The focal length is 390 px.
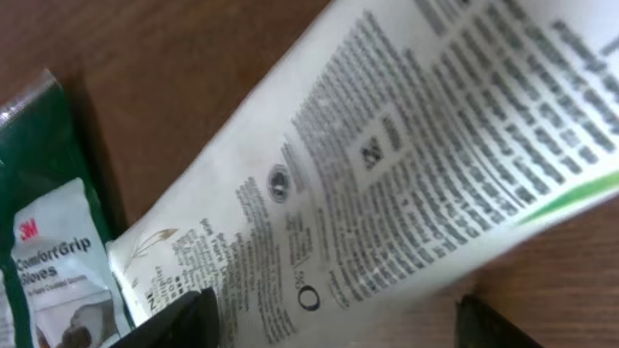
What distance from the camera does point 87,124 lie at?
17.2cm

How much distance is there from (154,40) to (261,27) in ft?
0.16

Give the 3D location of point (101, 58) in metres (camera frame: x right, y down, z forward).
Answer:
(-0.084, -0.047, 0.161)

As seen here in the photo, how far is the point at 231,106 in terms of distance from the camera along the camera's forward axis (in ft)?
0.42

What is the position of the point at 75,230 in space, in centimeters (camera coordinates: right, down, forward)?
(-9.9, 2.4, 17.1)

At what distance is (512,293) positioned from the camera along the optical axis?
90mm

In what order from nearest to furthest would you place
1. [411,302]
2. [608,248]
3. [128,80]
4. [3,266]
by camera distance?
1. [608,248]
2. [411,302]
3. [128,80]
4. [3,266]

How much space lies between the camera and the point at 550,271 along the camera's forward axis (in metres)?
0.09

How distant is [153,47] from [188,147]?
39mm

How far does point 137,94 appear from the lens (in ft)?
0.50

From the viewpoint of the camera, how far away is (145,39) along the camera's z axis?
0.15 meters

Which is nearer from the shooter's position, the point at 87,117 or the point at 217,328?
the point at 217,328

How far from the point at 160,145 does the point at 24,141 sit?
82 millimetres

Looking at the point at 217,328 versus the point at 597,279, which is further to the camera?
the point at 217,328

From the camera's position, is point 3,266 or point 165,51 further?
point 3,266

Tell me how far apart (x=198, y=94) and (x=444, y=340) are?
10.8 centimetres

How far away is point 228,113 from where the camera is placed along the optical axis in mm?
130

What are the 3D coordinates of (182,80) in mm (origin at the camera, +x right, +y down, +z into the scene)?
(-44, -33, 139)

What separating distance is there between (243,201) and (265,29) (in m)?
0.05

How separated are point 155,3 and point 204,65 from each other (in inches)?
1.27

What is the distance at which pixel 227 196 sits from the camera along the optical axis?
0.381 feet

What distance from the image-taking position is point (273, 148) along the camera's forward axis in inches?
4.26

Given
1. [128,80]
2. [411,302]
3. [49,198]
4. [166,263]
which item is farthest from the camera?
[49,198]
